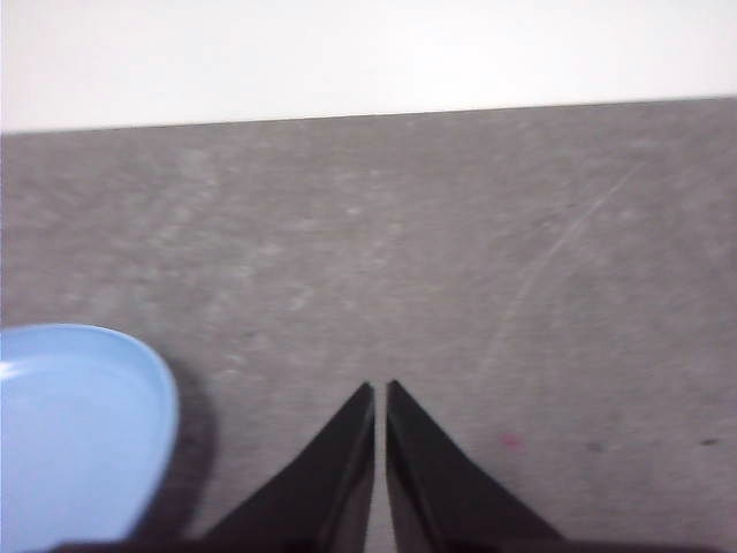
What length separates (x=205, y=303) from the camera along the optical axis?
360 mm

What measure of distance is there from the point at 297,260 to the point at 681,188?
0.341m

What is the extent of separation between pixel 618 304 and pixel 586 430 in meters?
0.109

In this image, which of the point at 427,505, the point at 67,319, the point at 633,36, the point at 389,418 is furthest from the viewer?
the point at 633,36

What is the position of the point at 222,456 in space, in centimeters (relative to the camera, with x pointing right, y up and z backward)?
(-7.6, -8.9, -25.5)

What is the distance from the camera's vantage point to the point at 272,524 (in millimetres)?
69

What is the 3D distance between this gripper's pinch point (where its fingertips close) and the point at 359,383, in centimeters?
16.9

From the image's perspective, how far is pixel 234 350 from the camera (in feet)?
1.043

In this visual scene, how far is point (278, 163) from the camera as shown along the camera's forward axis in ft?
1.874

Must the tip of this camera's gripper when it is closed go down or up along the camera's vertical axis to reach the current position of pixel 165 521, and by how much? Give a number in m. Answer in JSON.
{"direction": "down", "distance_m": 0.078}

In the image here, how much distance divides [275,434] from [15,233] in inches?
14.12

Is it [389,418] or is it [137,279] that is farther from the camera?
[137,279]

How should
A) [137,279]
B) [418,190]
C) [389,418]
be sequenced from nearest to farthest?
[389,418] → [137,279] → [418,190]

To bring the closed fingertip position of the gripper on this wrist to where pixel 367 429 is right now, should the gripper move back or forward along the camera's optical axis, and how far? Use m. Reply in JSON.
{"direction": "back", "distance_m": 0.024}

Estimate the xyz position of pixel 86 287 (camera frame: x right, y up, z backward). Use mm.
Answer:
(-215, -9, -386)

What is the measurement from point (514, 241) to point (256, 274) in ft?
0.652

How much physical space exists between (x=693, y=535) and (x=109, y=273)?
0.397 metres

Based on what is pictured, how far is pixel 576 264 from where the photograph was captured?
1.218 ft

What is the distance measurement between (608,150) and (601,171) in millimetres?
56

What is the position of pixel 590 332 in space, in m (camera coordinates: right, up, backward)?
(0.127, -0.034, -0.311)

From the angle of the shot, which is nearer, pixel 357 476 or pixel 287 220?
pixel 357 476

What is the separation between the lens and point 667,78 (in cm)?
63.1

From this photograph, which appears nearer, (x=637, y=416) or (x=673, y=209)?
(x=637, y=416)

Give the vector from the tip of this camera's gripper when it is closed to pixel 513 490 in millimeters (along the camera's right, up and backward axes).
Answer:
(59, -65, -107)

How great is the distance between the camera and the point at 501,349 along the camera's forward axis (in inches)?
11.95

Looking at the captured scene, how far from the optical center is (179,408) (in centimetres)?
28.2

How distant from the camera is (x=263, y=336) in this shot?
12.86 inches
